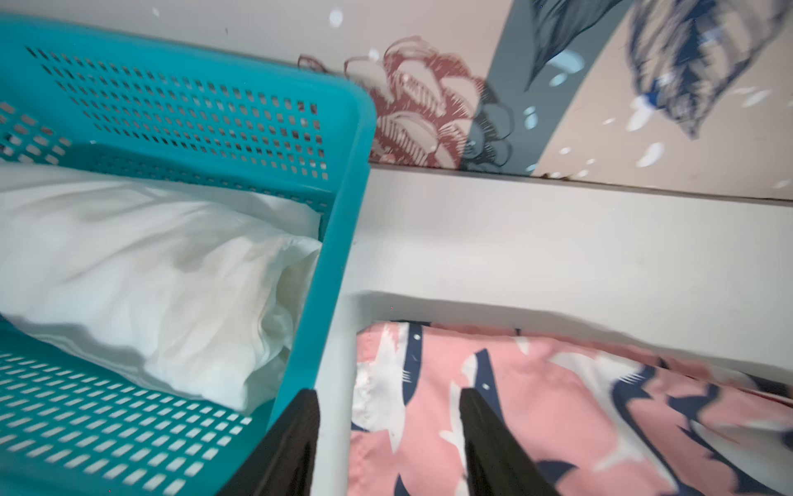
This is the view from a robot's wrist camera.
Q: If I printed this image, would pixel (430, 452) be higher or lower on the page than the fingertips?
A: Lower.
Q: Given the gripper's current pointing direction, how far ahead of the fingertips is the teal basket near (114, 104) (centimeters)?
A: 21.6 cm.
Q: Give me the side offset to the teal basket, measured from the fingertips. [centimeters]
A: Left by 25.4 cm.
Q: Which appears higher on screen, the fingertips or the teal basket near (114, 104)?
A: The teal basket near (114, 104).
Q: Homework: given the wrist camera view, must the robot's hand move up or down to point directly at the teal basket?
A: Up.
